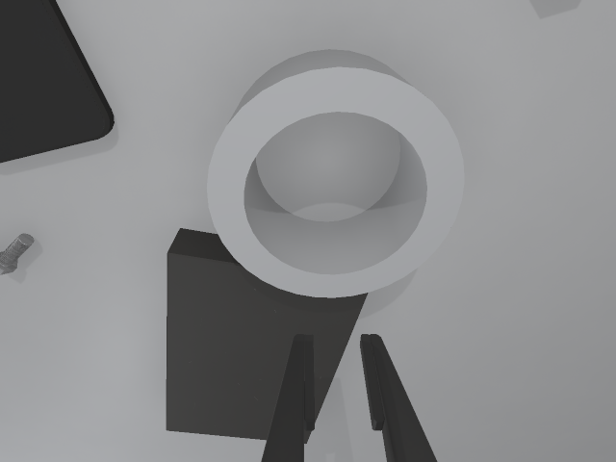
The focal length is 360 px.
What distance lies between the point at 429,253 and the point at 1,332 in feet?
0.97

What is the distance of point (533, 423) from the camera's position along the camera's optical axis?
1.101ft

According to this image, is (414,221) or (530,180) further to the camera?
(530,180)

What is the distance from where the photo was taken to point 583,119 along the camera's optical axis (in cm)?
18.2

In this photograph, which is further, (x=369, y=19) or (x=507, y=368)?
(x=507, y=368)

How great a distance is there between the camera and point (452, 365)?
28.7 centimetres

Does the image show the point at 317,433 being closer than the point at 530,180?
No

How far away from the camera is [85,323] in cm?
25.5

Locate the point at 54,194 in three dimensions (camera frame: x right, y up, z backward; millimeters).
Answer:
(-140, 20, -200)

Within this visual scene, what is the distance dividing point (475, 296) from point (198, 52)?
0.22m

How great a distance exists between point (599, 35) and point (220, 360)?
26.6cm

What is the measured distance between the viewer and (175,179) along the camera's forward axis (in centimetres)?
19.6

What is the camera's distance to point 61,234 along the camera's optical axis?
0.703ft

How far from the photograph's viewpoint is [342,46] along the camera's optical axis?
163mm

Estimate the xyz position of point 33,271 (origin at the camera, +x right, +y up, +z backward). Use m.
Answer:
(-0.173, -0.026, -0.229)

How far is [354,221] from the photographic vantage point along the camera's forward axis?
0.21 metres

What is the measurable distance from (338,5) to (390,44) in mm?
28
